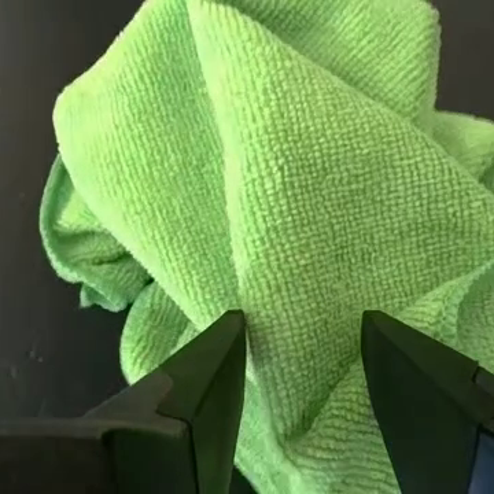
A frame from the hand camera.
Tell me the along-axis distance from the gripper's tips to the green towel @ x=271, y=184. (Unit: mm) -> 9 mm
